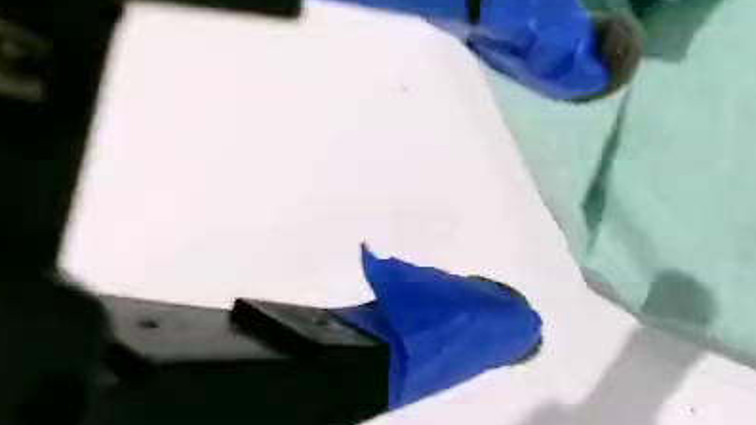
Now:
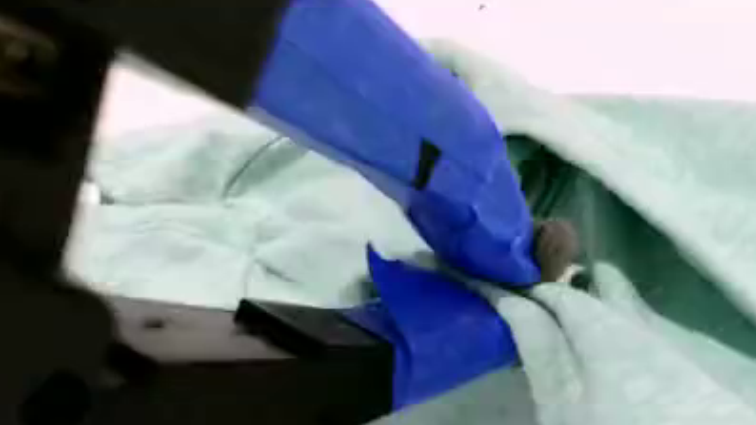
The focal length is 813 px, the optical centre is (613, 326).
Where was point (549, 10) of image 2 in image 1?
out of view
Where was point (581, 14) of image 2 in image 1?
out of view
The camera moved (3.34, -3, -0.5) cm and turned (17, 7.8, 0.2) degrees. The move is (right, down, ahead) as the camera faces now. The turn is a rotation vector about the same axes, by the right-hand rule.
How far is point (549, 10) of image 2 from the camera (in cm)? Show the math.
In image 1: out of view, so can't triangulate
Depth ≈ 30.7 cm
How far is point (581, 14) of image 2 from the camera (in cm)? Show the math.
In image 1: out of view, so can't triangulate
Depth ≈ 29.9 cm
